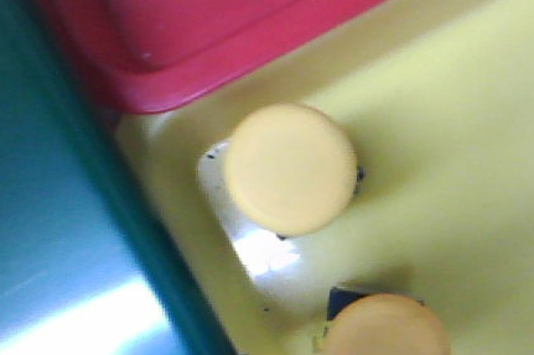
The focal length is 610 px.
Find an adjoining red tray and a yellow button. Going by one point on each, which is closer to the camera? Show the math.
Adjoining red tray: pixel (151, 40), depth: about 25.2 cm
Yellow button: pixel (289, 158), depth: about 17.7 cm
Compare the depths: 17.7 < 25.2
Closer to the camera: yellow button
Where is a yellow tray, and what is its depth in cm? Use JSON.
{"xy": [530, 118], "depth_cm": 25.2}
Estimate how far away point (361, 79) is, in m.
0.25
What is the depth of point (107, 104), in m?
0.22
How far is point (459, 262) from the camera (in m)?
0.25
